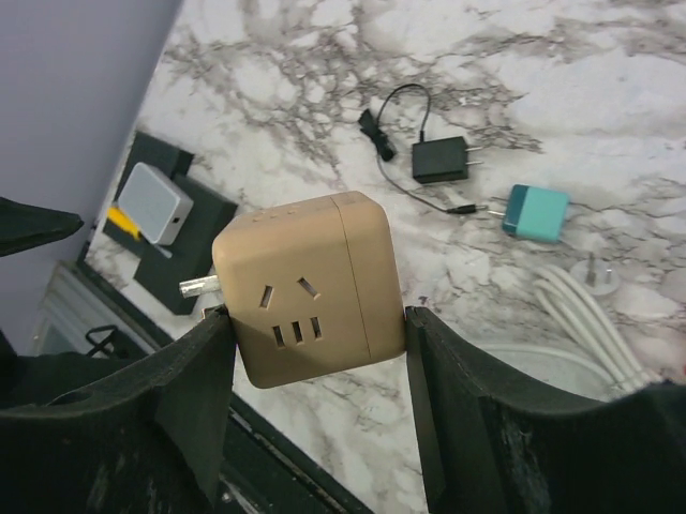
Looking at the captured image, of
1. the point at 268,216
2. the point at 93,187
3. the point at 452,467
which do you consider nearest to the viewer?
the point at 452,467

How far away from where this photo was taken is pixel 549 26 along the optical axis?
375mm

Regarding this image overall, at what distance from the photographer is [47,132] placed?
1.956ft

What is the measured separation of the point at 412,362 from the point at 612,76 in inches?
13.86

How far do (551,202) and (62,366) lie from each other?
1.179 ft

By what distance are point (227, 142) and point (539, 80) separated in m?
0.37

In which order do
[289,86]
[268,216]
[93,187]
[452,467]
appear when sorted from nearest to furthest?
[452,467], [268,216], [289,86], [93,187]

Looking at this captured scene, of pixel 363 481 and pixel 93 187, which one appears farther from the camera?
pixel 93 187

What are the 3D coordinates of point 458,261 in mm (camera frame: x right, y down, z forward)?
(105, 2, 395)

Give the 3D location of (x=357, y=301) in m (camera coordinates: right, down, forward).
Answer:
(0.004, 0.013, 0.134)

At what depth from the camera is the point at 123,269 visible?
2.026 feet

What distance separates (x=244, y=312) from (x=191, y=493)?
2.18 inches

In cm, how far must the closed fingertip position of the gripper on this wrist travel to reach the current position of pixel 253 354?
3.0

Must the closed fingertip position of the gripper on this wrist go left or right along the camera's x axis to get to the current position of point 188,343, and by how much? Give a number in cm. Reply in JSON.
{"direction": "left", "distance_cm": 3.4}

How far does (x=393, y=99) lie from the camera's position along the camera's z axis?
43.9cm

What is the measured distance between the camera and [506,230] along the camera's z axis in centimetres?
35.7

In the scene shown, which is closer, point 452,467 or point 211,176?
point 452,467

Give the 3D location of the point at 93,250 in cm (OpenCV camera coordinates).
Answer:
(-39.8, -1.6, 65.7)

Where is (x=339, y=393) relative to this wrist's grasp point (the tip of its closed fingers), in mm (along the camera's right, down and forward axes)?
(-2, 120, 290)

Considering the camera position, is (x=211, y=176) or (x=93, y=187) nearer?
(x=211, y=176)

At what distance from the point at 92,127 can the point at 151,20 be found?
0.19 metres

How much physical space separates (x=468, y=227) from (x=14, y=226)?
33.6cm

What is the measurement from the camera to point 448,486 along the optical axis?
3.39 inches

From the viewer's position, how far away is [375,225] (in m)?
0.13

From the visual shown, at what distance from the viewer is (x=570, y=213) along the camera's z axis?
1.164ft

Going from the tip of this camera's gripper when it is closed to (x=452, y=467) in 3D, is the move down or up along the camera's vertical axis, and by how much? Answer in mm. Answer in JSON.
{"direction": "down", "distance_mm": 21}

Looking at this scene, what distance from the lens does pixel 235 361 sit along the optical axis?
12.2cm
